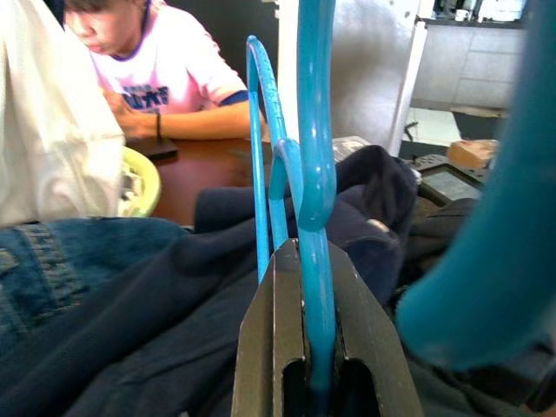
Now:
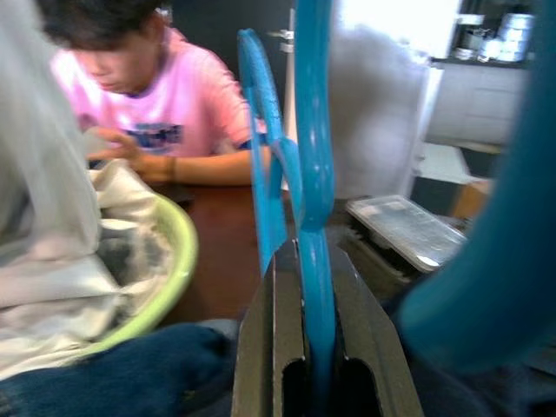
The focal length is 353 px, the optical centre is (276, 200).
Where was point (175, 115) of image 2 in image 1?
[161, 77]
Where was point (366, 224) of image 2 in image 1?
hidden
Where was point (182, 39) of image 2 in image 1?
[163, 2]
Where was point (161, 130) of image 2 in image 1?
[148, 92]
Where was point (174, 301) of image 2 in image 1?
[148, 210]
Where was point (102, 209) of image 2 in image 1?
hidden
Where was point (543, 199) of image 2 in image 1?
on the gripper
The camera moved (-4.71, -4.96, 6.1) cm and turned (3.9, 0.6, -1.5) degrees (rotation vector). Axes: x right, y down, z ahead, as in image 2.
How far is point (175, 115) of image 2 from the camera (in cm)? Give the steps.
Same point in image 1: (161, 77)
Lens distortion: small
Without the rotation = (161, 77) rotated by (-3.9, -0.6, 1.5) degrees = (162, 100)
Parallax in y = 100 − 115 = -15 px
Pixels from centre = 100 − 200 = -100 px
Depth = (focal length × move down − pixels from centre × move ahead) / parallax = (353 × (-4.96) − (-100) × 6.1) / (-15) = (-1750.88 − (-610)) / (-15) = -1140.88 / (-15) = 76.1 cm
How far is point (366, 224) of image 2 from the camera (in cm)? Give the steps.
Same point in image 1: hidden, so can't triangulate
Depth ≈ 43.9 cm
